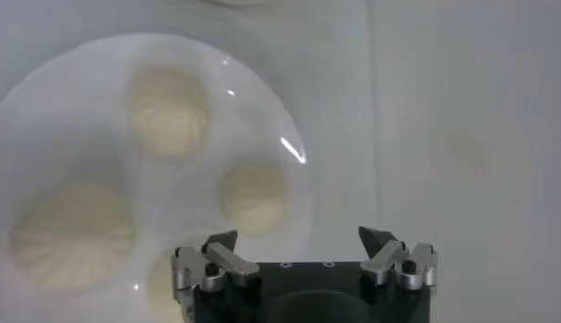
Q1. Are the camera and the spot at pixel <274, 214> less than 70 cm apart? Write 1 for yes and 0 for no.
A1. 1

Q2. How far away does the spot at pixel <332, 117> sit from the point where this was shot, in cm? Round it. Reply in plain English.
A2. In this image, the depth of the spot at pixel <332, 117> is roughly 46 cm.

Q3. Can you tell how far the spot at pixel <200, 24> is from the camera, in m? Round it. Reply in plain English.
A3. The spot at pixel <200, 24> is at a depth of 0.34 m.

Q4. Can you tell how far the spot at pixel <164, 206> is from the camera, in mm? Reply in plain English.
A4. The spot at pixel <164, 206> sits 292 mm from the camera.

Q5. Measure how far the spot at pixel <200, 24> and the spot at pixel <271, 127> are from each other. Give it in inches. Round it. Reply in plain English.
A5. The estimated distance from the spot at pixel <271, 127> to the spot at pixel <200, 24> is 6 in.

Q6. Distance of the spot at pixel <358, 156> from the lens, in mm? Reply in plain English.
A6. The spot at pixel <358, 156> has a depth from the camera of 488 mm.

